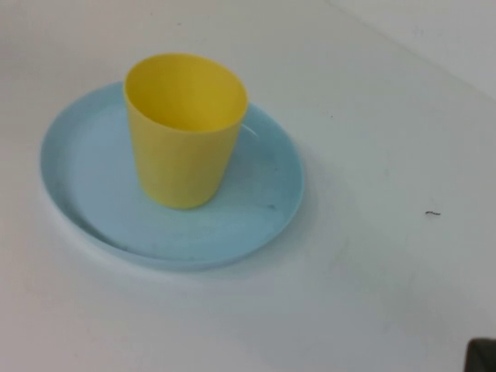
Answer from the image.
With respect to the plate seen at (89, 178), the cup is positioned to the right in the frame.
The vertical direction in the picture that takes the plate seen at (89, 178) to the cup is up.
